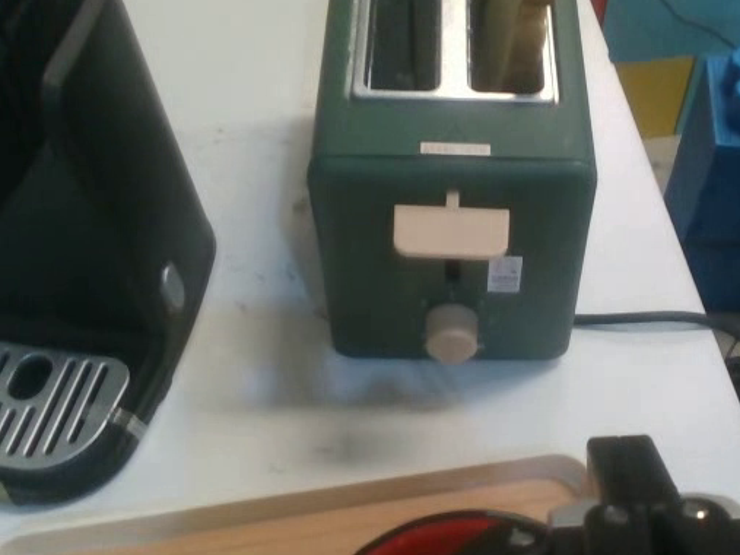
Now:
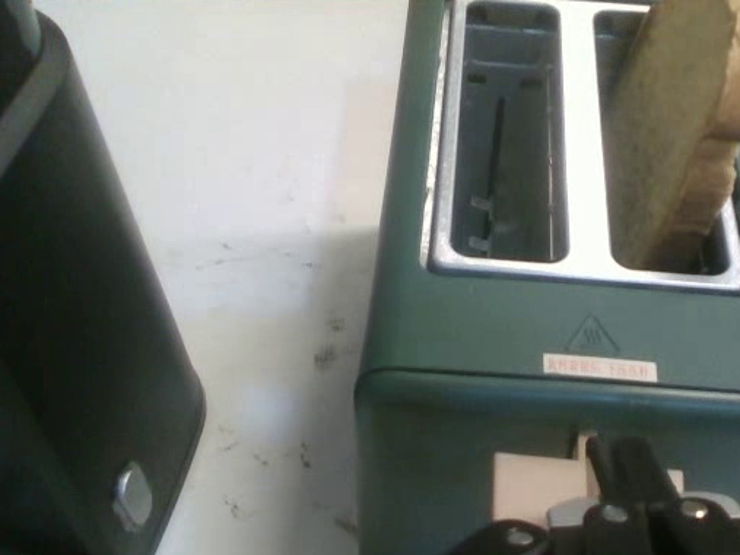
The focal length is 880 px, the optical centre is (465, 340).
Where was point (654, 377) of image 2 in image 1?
[489, 153]
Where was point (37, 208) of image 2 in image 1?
[100, 73]
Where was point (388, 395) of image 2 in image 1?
[327, 172]
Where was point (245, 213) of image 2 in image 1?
[233, 107]
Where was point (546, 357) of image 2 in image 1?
[422, 144]
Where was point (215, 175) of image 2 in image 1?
[207, 80]
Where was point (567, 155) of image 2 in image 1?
[442, 25]
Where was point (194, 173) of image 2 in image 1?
[191, 79]
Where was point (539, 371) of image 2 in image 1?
[417, 153]
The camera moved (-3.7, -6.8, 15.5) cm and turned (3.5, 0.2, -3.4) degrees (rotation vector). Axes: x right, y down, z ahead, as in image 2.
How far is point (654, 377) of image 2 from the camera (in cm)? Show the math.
In image 1: (489, 153)
Lens distortion: small
Corrected for the turn = (489, 153) rotated by (-3.5, -0.2, 3.4) degrees = (495, 210)
Parallax in y = 210 - 377 = -167 px
Pixels from centre = 210 - 340 = -130 px
Depth = (focal length · move down - pixels from centre · move ahead) / parallax = (880 · (-6.8) - (-130) · 15.5) / (-167) = (-5984 - (-2015)) / (-167) = -3969 / (-167) = 23.8 cm
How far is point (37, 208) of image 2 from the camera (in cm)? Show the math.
In image 1: (100, 73)
Lens distortion: small
Corrected for the turn = (100, 73) rotated by (-3.5, -0.2, 3.4) degrees = (117, 110)
Parallax in y = 110 - 208 = -98 px
Pixels from centre = 110 - 340 = -230 px
Depth = (focal length · move down - pixels from centre · move ahead) / parallax = (880 · (-6.8) - (-230) · 15.5) / (-98) = (-5984 - (-3565)) / (-98) = -2419 / (-98) = 24.7 cm
